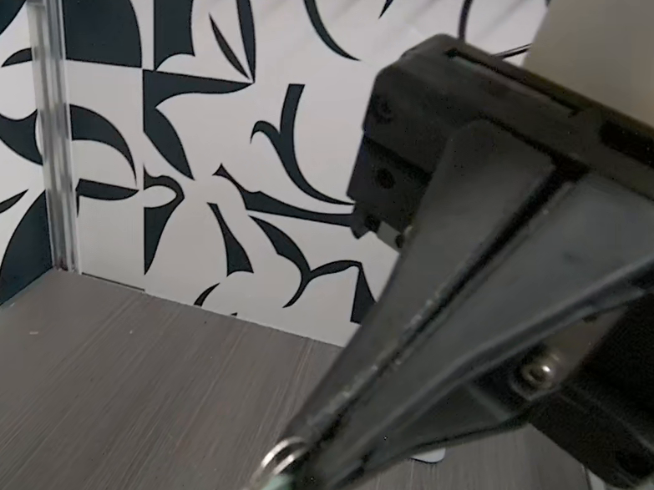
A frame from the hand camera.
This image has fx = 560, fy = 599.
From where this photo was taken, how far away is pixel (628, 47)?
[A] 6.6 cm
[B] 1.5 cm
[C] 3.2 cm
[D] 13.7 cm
D
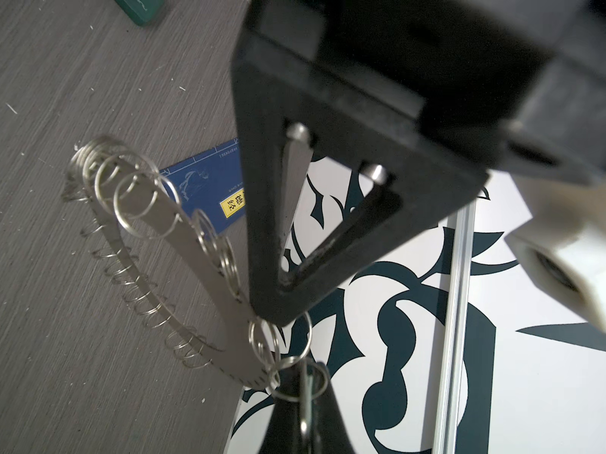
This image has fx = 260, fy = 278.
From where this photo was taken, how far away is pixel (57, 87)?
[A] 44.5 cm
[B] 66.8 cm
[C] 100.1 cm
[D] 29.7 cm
D
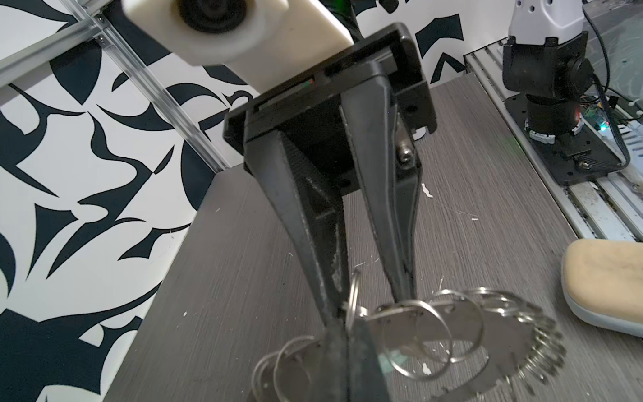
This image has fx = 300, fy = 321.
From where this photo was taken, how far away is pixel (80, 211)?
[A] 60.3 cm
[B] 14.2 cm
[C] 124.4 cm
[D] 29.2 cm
A
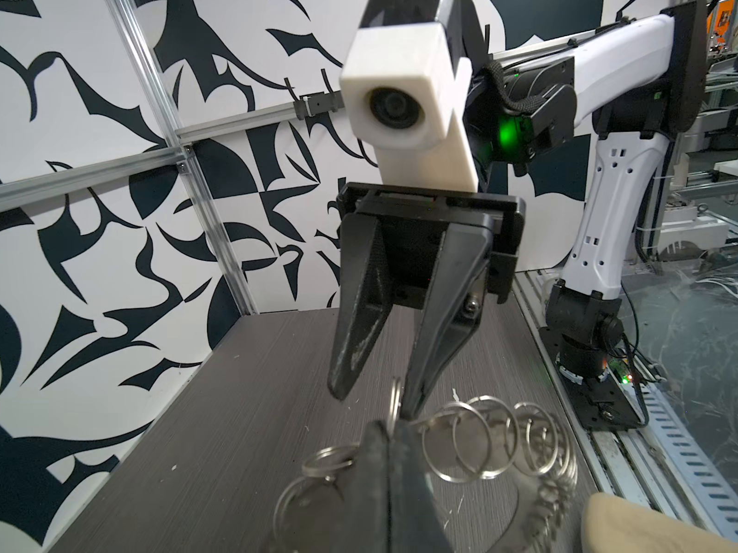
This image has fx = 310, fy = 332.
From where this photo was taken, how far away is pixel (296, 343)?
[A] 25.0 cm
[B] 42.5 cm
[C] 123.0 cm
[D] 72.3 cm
D
